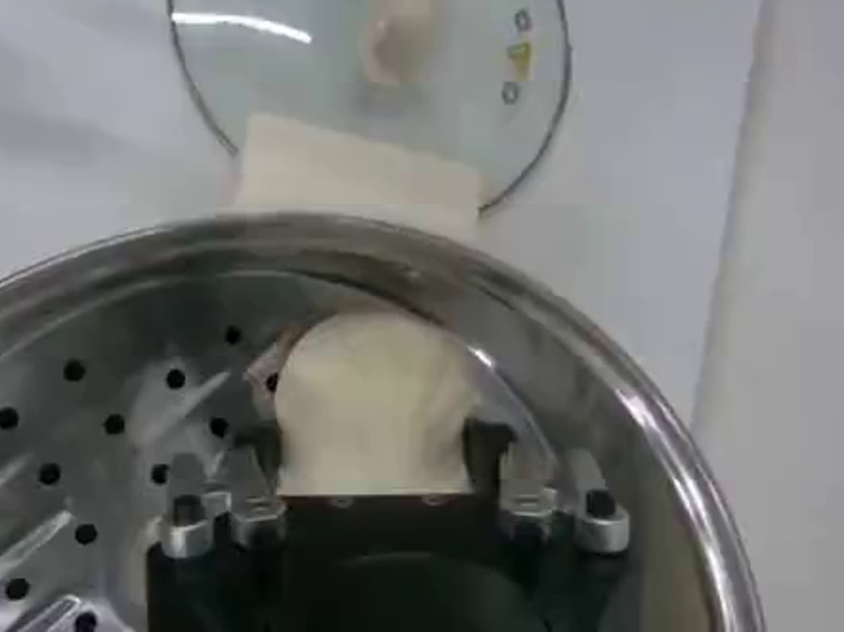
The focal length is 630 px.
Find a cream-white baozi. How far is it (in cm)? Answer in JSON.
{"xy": [367, 390], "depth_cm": 19.3}
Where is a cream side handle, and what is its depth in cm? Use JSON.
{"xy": [358, 178], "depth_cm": 18.2}
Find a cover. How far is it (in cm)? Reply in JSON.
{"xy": [367, 25], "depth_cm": 39.0}
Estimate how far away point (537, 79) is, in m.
0.433
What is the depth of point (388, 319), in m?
0.204
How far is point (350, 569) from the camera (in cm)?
11.3
